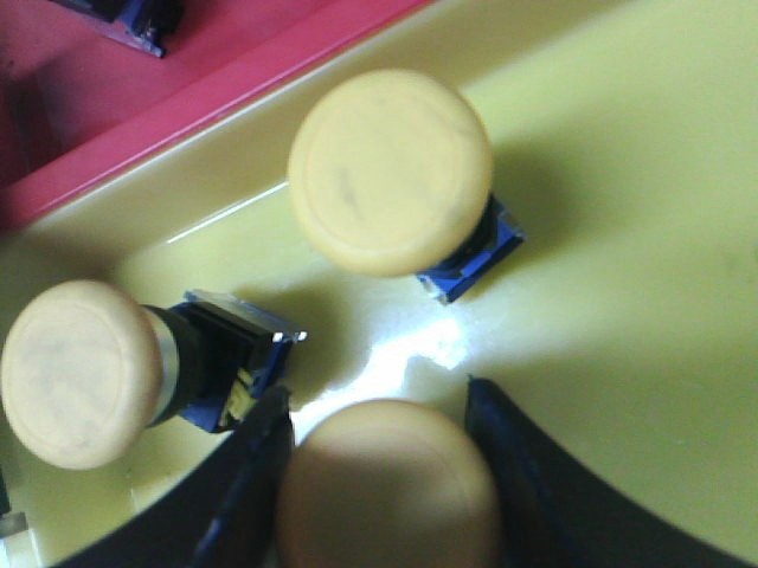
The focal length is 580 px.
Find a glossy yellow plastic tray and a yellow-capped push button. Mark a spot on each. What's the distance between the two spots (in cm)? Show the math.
Glossy yellow plastic tray: pixel (614, 324), depth ~ 16.0 cm
Yellow-capped push button: pixel (79, 372), depth ~ 11.7 cm
Difference across the image ~ 12.4 cm
Depth difference = 16.0 - 11.7 = 4.3 cm
Total distance = sqrt(difference across the image**2 + depth difference**2) = sqrt(12.4**2 + 4.3**2) = 13.1 cm
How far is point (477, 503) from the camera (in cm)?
8.8
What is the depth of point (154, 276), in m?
0.203
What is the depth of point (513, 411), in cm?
9.9
